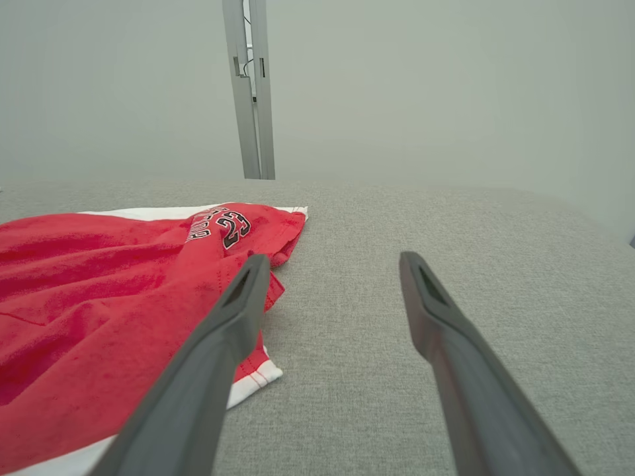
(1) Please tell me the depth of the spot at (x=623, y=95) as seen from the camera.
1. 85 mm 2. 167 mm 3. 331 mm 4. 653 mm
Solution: 4. 653 mm
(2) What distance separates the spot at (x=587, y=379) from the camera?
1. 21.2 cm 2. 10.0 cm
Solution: 1. 21.2 cm
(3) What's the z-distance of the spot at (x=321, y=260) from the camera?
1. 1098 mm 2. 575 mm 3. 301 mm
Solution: 3. 301 mm
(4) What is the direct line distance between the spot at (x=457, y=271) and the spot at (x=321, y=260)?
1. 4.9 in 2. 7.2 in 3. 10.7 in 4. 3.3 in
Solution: 1. 4.9 in
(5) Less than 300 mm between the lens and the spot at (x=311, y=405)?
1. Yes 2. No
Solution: 1. Yes
